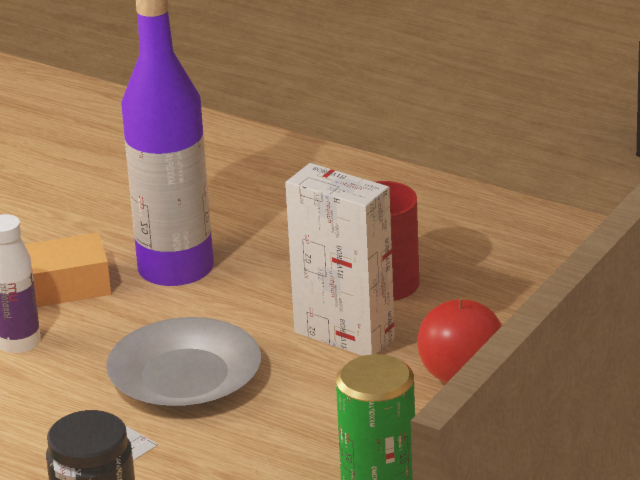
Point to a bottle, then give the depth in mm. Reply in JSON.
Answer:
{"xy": [166, 159], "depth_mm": 2404}

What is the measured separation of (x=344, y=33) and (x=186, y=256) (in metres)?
2.533

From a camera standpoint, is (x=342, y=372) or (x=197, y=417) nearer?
(x=342, y=372)

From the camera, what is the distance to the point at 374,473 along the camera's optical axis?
2.141 metres

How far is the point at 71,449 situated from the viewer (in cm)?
207.0

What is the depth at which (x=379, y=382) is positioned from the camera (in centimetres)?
211.5

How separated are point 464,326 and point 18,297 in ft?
1.383

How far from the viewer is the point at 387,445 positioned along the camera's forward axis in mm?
2126

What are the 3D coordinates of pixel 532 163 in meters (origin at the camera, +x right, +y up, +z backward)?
(0.378, 0.136, -4.500)

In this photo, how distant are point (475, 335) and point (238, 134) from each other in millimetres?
548

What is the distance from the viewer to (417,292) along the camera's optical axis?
2.451m

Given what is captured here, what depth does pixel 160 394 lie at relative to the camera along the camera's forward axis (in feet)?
7.608

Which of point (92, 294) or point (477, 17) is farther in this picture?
point (477, 17)

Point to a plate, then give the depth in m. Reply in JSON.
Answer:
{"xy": [183, 361], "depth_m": 2.362}

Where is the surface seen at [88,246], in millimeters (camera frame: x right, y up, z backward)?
(-227, -6, -2476)

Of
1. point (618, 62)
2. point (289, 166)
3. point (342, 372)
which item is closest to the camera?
point (342, 372)

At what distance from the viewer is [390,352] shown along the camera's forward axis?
2.367 m

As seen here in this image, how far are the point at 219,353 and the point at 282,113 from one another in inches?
92.61

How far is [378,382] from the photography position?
211.6 centimetres
